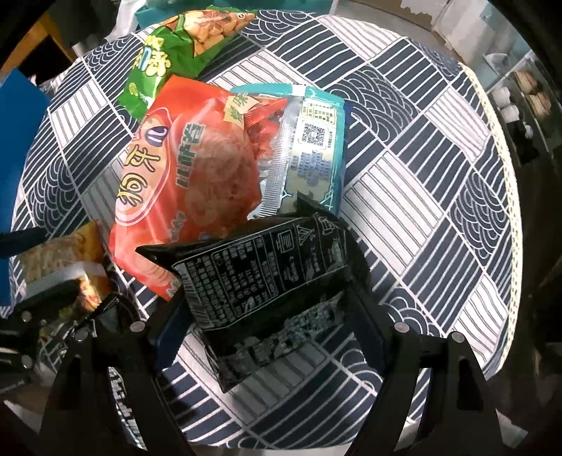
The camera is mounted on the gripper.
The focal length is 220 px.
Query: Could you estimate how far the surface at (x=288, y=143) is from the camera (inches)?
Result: 5.0 in from the camera.
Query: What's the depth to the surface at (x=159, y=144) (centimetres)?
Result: Approximately 10.5 cm.
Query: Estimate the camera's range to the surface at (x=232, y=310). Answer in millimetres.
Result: Maybe 79 mm.
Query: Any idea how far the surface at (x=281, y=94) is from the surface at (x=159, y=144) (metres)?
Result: About 0.092 m, straight-line.
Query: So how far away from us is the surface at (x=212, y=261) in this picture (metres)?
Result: Close to 0.073 m.
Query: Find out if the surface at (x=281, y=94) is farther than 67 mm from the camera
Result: yes
